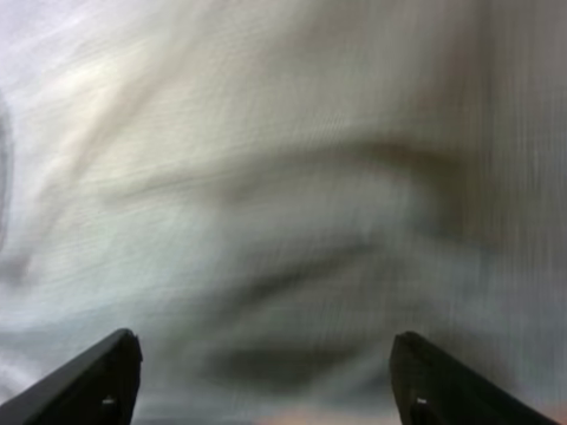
Operator: Kindly provide the distance between the surface at (x=60, y=359) and the surface at (x=360, y=19).
Robot: about 21.6 cm
Operator: Which of the surface at (x=360, y=19) and the surface at (x=242, y=145) is the camera farther from?
Robot: the surface at (x=242, y=145)
Operator: Which is nearer to the camera, would you say: the surface at (x=148, y=87) or the surface at (x=509, y=113)?
Robot: the surface at (x=509, y=113)
Operator: How far does the surface at (x=442, y=260) lie from the point of view of this shot?
Robot: about 12.2 cm
Operator: Is the surface at (x=60, y=359) or is the surface at (x=443, y=158) the farther one from the camera?
Robot: the surface at (x=60, y=359)
